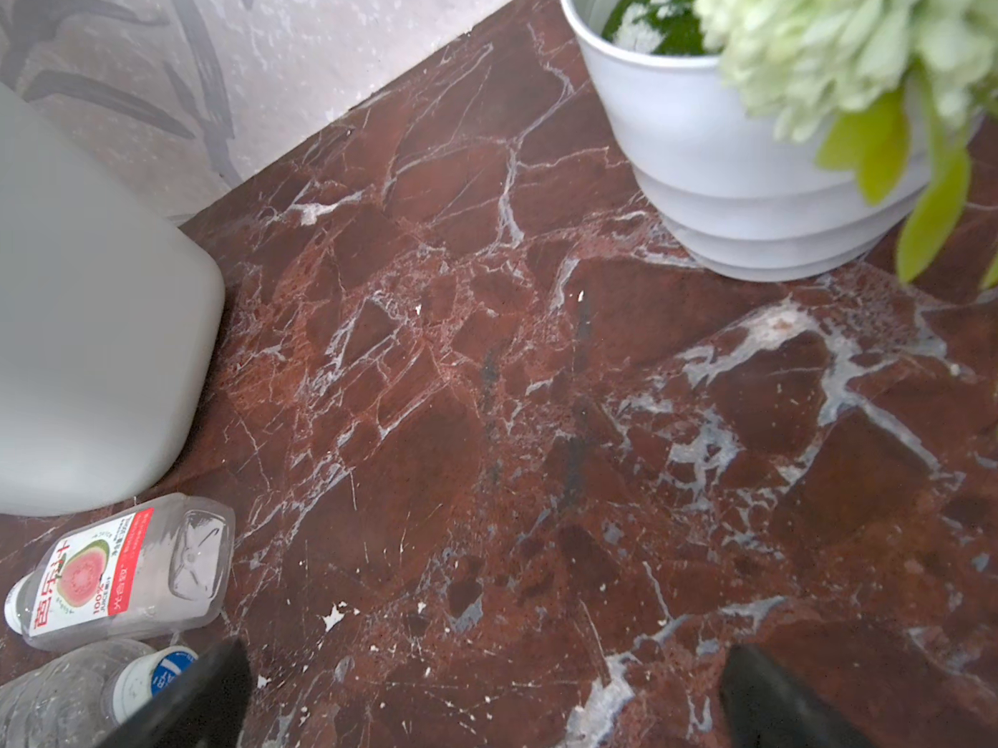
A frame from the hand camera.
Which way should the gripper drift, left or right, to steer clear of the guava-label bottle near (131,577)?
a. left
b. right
b. right
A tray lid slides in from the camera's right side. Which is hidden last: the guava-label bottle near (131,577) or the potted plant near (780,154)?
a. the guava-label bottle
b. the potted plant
a. the guava-label bottle
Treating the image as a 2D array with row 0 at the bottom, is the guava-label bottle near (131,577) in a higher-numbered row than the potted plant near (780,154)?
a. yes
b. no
b. no
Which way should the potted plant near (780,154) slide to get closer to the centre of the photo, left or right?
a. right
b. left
b. left
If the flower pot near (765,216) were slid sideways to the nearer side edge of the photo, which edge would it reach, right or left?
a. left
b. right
b. right
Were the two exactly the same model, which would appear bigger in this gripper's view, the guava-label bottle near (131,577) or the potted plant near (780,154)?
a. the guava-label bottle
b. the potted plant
b. the potted plant
